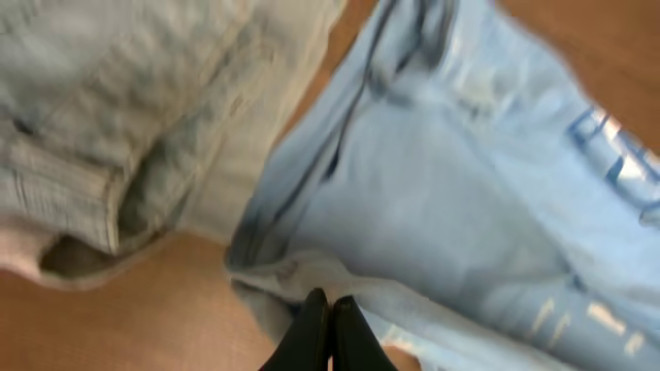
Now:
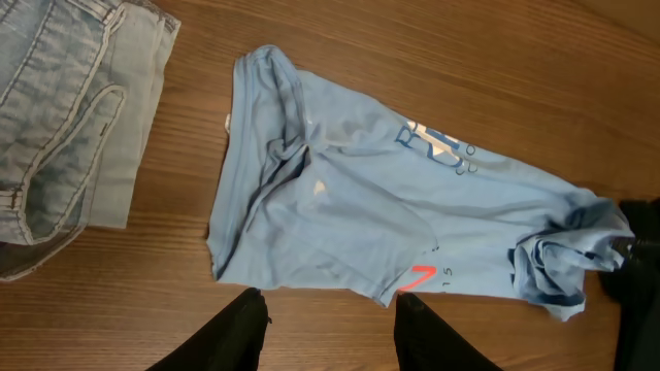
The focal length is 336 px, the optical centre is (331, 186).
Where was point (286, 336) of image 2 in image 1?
out of view
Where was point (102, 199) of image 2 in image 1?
[212, 198]
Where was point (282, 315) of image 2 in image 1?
out of view
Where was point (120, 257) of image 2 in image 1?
[213, 268]
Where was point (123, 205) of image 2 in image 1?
[235, 211]
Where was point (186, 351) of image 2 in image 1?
on the gripper
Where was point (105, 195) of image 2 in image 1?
[217, 193]
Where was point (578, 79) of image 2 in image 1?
out of view
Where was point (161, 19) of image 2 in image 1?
out of view
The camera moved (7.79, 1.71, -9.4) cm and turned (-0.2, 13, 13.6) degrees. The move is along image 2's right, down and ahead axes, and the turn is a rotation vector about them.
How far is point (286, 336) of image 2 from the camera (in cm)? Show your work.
Match in image 1: out of view, so can't triangulate
Depth: about 37.4 cm
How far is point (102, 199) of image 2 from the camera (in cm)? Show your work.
Match in image 1: (212, 198)
Lens distortion: small
With the camera's turn undone = (212, 198) rotated by (0.2, -13, -13.6) degrees = (125, 239)
Disparity in y = 239 - 199 = 40 px
Pixels from centre = 239 - 186 = 53 px
Depth = (focal length * move down - pixels from centre * move ahead) / disparity = (336 * 1.71 - 53 * (-9.4)) / 40 = (574.56 - (-498.2)) / 40 = 1072.76 / 40 = 26.8 cm
